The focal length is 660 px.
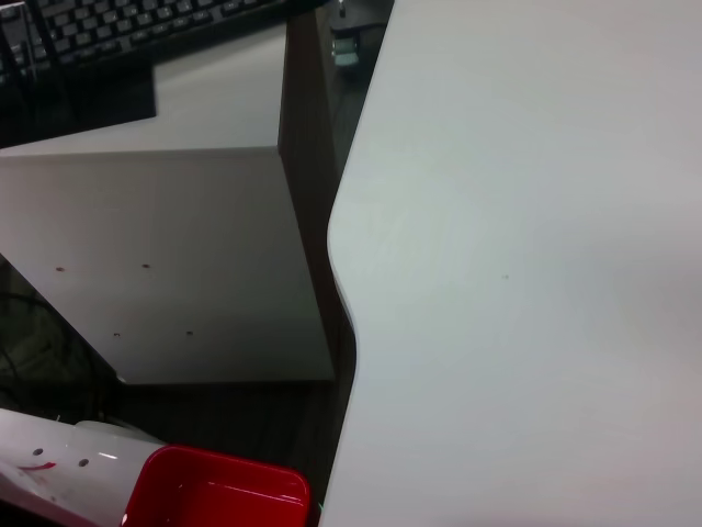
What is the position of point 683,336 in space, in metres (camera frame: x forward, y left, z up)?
(0.210, -0.102, -0.022)

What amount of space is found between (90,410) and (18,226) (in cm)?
40.1

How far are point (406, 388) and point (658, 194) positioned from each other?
0.379ft

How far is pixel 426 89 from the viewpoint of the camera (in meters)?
0.28

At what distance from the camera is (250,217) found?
2.033ft

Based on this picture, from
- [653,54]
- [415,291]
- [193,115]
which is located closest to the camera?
[415,291]

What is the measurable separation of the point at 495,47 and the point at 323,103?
55.9cm

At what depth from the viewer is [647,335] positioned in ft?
0.69

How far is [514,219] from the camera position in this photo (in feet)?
0.79

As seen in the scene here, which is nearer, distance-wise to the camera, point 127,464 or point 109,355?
point 127,464

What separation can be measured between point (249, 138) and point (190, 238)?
0.15 m

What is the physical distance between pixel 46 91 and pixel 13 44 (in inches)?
2.21

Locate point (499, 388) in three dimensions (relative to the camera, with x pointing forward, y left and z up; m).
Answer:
(0.207, -0.044, -0.037)

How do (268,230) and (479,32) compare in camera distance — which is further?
(268,230)

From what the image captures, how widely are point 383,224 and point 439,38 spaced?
0.10 metres

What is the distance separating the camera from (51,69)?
554 millimetres

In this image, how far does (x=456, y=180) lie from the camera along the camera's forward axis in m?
0.25

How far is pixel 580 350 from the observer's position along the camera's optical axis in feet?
0.69

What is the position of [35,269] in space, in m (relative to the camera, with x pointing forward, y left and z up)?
(0.701, 0.336, -0.002)

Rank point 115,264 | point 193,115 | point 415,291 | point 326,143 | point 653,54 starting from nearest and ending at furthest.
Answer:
point 415,291 → point 653,54 → point 193,115 → point 115,264 → point 326,143

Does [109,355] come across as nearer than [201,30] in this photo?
No

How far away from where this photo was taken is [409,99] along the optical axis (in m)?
0.27

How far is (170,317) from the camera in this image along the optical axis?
788 mm
